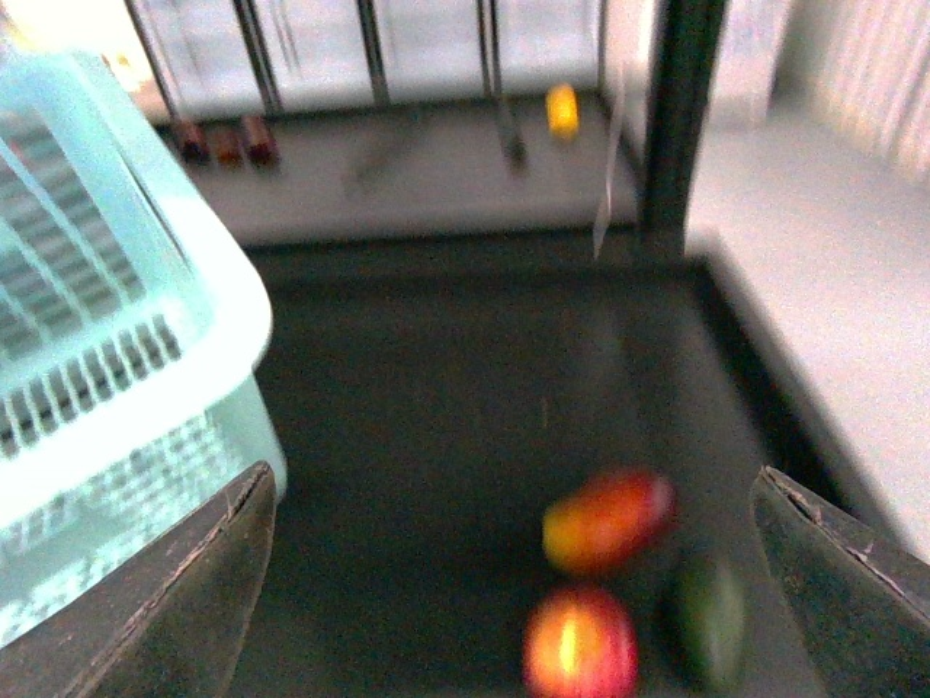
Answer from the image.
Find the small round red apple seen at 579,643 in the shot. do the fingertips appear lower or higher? In the shot, the fingertips appear higher than the small round red apple seen at 579,643.
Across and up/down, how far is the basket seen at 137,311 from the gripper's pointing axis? The sideways and vertical offset from the gripper's axis to the basket seen at 137,311 is 258 millimeters left and 119 millimeters down.
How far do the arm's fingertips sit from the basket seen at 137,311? Measured from the fingertips, the basket seen at 137,311 is 426 millimeters away.
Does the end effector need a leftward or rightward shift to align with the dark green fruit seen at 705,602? From the hand's current position, the dark green fruit seen at 705,602 is to the right.
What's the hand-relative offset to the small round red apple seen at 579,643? Seen from the gripper's frame, the fingertips reach the small round red apple seen at 579,643 by moving 67 millimeters right, 288 millimeters down and 160 millimeters forward.
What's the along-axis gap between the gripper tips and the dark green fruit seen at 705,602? The forward distance from the fingertips along the tool axis to the dark green fruit seen at 705,602 is 194 millimeters.
